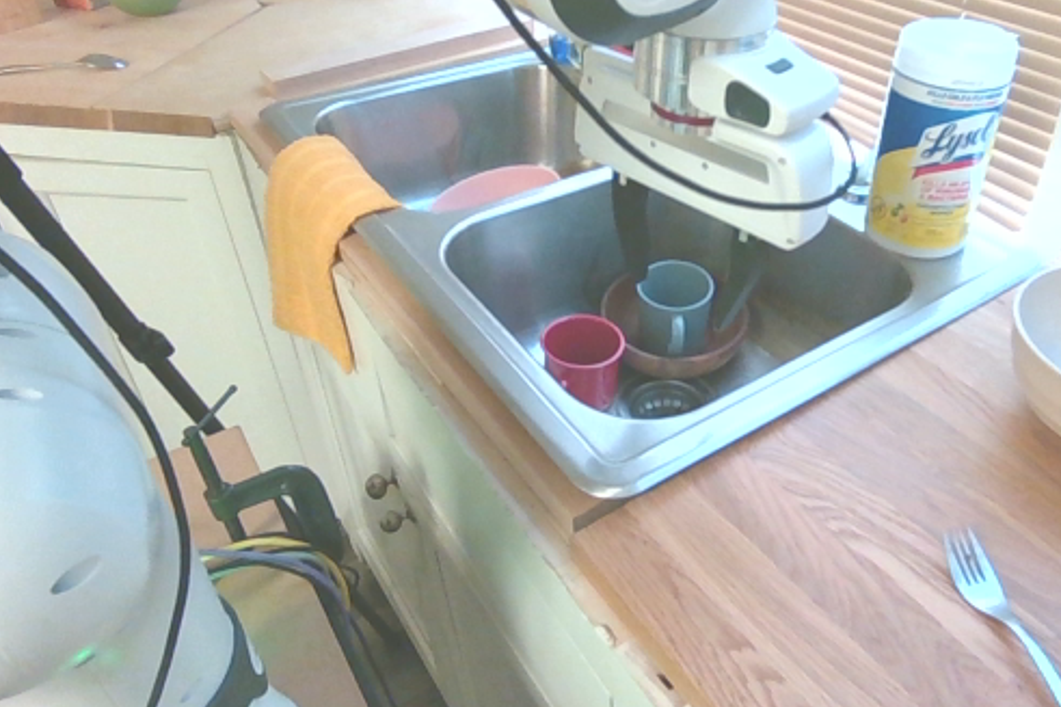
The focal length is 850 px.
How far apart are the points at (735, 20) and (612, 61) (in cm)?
11.5
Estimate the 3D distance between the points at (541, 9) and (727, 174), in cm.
16.6
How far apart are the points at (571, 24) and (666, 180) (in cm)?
17.0
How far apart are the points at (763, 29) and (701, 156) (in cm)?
9.0
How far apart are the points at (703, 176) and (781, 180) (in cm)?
5.8
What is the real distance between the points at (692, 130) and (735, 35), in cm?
7.7
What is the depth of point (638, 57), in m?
0.516
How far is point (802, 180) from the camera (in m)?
0.497
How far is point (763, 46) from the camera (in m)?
0.496
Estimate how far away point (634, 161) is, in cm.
58.5
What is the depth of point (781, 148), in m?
0.493
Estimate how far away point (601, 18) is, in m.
0.417
